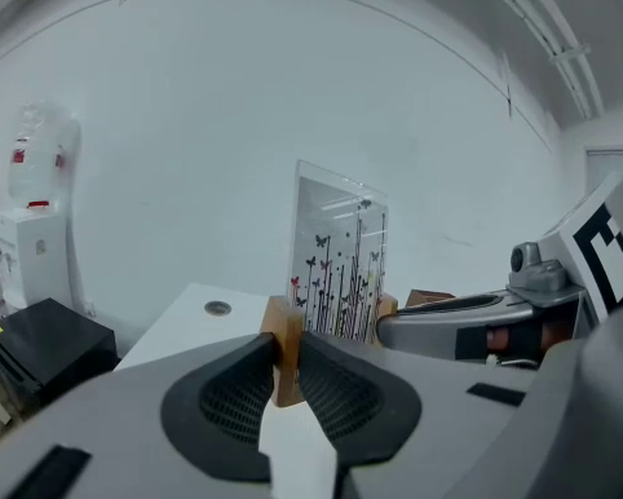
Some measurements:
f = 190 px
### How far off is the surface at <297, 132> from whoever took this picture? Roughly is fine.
66 centimeters from the camera.

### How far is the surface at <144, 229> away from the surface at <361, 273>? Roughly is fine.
My estimate is 85 centimeters.

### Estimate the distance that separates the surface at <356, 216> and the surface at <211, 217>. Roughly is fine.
They're about 68 centimeters apart.

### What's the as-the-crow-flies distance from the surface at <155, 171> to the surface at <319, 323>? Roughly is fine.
My estimate is 82 centimeters.

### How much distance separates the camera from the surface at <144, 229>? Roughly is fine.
It's about 61 centimeters away.

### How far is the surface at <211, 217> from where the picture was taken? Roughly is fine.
67 centimeters, roughly.

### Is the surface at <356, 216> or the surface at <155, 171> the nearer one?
The closer one is the surface at <356, 216>.

